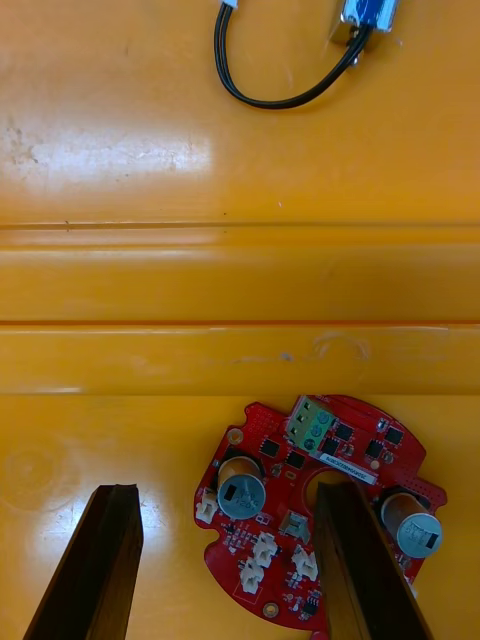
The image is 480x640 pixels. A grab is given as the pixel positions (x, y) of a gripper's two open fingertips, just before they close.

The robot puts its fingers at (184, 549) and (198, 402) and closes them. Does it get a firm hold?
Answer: No

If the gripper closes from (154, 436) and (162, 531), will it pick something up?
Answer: No

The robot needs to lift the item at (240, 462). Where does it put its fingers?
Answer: [[187, 485], [290, 469]]

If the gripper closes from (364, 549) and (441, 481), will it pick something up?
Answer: Yes

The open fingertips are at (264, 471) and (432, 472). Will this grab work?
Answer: No

